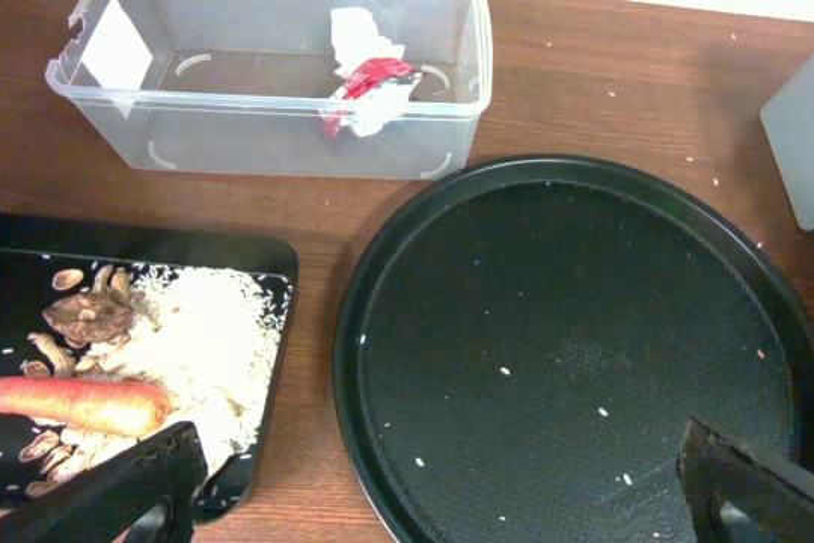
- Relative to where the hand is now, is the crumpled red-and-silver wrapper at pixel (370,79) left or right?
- Left
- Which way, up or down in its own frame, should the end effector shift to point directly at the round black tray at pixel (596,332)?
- Down
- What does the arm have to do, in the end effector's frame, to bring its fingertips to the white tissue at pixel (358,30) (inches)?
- 3.3 inches left, 2.9 inches up and 16.9 inches forward
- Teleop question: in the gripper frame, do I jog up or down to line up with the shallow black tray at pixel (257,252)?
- Down
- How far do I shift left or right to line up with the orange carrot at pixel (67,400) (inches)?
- 9.3 inches left
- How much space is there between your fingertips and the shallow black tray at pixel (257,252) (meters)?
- 0.318 meters
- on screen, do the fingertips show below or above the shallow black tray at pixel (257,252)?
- Below
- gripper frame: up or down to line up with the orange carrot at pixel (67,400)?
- Down
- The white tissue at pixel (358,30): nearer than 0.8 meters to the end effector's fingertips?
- Yes
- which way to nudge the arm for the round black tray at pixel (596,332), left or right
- Right
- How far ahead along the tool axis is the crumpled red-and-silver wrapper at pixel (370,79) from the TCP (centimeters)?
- 39.8 centimeters
